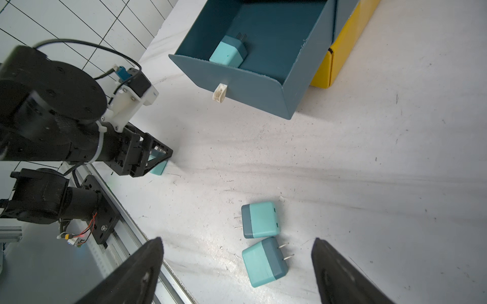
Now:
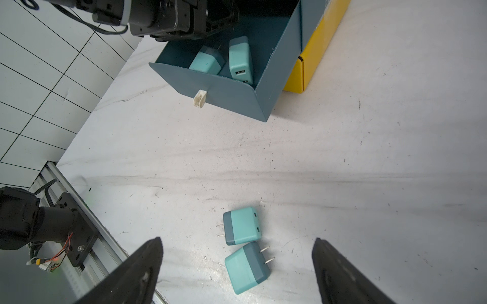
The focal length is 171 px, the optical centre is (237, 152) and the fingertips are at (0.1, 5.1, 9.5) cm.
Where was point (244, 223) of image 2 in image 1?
[263, 217]
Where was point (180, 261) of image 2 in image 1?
[197, 249]
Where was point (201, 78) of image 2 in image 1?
[221, 72]
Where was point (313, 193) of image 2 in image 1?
[337, 192]
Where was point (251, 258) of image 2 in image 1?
[270, 253]
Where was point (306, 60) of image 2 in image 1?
[336, 51]
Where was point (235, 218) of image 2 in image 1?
[254, 211]
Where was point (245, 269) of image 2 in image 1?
[263, 263]
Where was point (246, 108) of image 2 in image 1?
[271, 105]
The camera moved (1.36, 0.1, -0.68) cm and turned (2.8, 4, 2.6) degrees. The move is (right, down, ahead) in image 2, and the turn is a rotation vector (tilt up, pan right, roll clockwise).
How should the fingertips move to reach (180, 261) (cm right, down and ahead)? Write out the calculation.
In image 1: (197, 249)
Lens distortion: small
Without the rotation = (197, 249) rotated by (-2.8, -4, -2.6) degrees = (188, 264)
Parallax in x = 188 − 180 = 8 px, too small to triangulate
Depth ≈ 27.1 cm
Right of the camera ≈ -9.0 cm
Down from the camera ≈ 16.3 cm
Offset = (right, down, depth) − fingertips = (-9.0, 16.3, 27.1) − (0.1, 5.1, 9.5) = (-9.1, 11.2, 17.6) cm
Between the fingers? no
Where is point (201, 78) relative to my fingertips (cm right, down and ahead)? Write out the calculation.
In image 1: (221, 72)
Lens distortion: small
Without the rotation = (221, 72) rotated by (-2.8, -4, -2.6) degrees = (206, 82)
Parallax in x = 206 − 201 = 5 px, too small to triangulate
Depth ≈ 20.2 cm
Right of the camera ≈ -4.3 cm
Down from the camera ≈ -8.1 cm
Offset = (right, down, depth) − fingertips = (-4.3, -8.1, 20.2) − (0.1, 5.1, 9.5) = (-4.4, -13.2, 10.7) cm
Between the fingers? no
